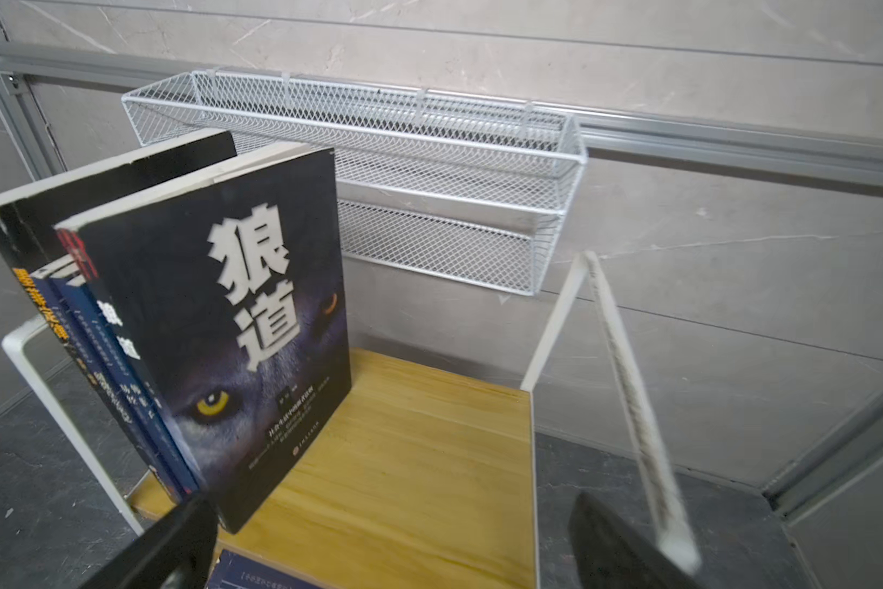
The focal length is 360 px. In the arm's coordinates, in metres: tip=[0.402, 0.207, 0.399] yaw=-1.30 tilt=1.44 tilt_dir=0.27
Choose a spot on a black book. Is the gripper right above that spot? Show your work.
Black book: at (209, 260)
Where the gripper would land: below the picture
Gap right in the picture ≈ -0.096 m
Gap up in the picture ≈ 0.109 m
Picture right, in the arm's axes = (cos(yaw), sin(yaw)) = (cos(-1.30), sin(-1.30)) = (0.267, -0.964)
Picture up, in the arm's axes = (-sin(yaw), cos(yaw)) = (0.964, 0.267)
Move = gap right * picture right + gap up * picture up = -0.096 * (0.267, -0.964) + 0.109 * (0.964, 0.267) = (0.079, 0.122) m
Goal = tip + move = (0.402, 0.207) + (0.079, 0.122) = (0.481, 0.329) m
Distance to move = sqrt(0.079^2 + 0.122^2) = 0.145 m
Lined up (within 0.02 m)? 0.145 >= 0.02, so no
